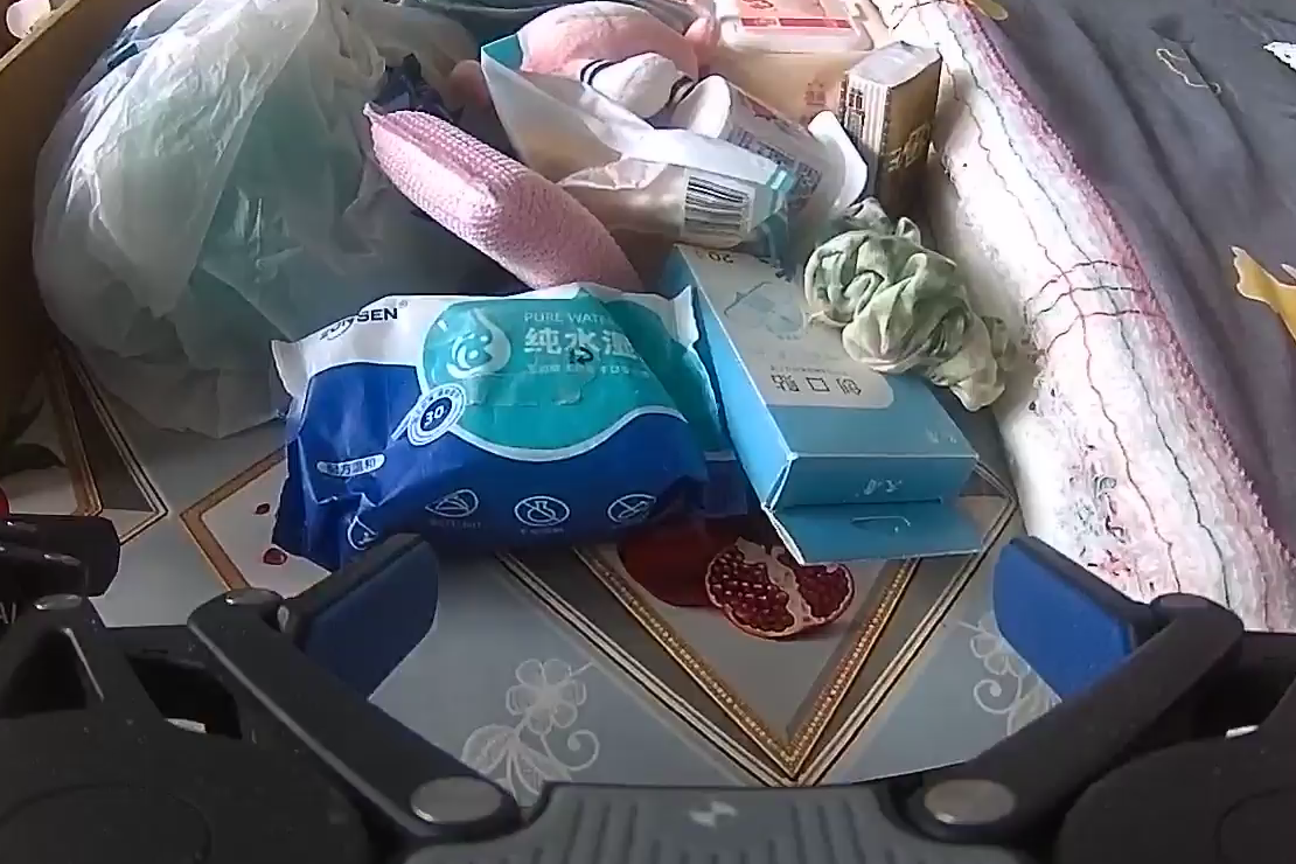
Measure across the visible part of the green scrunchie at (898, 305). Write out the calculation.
Actual size ≈ 7.7 cm
Edges: (830, 238), (993, 402)
Apparent size = √((993 - 830)² + (402 - 238)²) = 231 px
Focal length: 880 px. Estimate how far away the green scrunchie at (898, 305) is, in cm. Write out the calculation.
Depth = focal length · actual size / apparent size = 880 · 7.7 / 231 = 29.3 cm
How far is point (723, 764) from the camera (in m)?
0.22
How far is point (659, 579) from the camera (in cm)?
25.9
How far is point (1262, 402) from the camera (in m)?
0.26
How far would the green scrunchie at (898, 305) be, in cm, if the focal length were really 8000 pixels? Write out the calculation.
Depth = focal length · actual size / apparent size = 8000 · 7.7 / 231 = 266.7 cm
